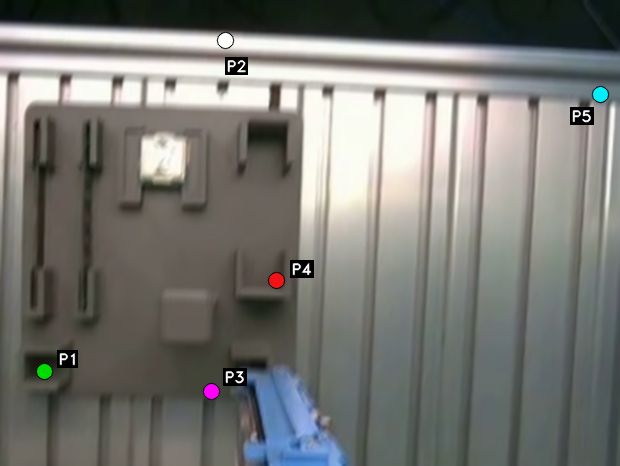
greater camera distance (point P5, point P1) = point P5
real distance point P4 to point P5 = 11.3 inches
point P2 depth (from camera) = 20.0 inches
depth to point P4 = 19.3 inches
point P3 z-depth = 19.1 inches
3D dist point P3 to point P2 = 10.4 inches
